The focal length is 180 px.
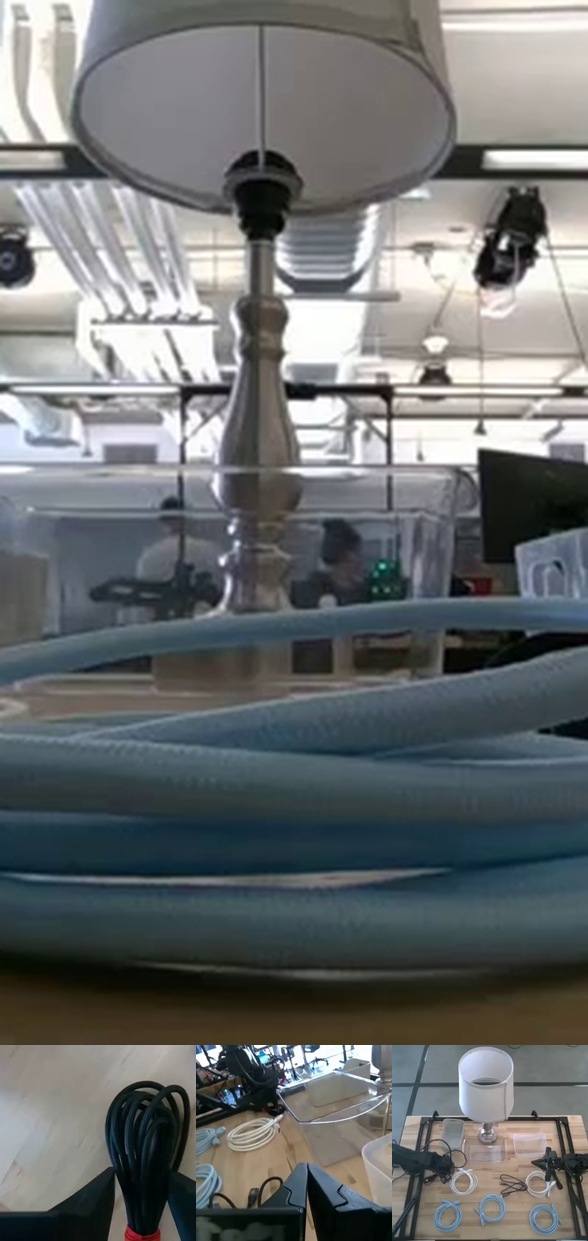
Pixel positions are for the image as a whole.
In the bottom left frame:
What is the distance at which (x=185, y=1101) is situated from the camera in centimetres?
8.8

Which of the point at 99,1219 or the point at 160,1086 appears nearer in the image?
the point at 99,1219

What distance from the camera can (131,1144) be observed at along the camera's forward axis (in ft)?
0.286

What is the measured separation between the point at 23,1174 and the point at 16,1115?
3.7cm

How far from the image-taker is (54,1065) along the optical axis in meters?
0.103

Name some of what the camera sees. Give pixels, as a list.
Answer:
- red tie (136, 1237)

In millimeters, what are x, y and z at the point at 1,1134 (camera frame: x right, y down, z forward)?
(-58, -5, 118)

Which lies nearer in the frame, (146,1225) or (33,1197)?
(146,1225)

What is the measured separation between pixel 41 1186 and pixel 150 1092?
0.290ft

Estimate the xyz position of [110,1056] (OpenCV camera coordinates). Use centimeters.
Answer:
(0.7, -4.7, 9.5)

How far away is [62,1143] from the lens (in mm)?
110

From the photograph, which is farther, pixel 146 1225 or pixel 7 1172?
pixel 7 1172

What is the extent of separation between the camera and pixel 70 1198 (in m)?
0.070

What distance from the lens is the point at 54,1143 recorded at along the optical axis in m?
0.111

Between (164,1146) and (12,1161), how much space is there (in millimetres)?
94

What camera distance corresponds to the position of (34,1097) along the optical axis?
10.9cm

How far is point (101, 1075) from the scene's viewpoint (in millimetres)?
98

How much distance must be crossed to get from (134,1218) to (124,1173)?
0.085ft
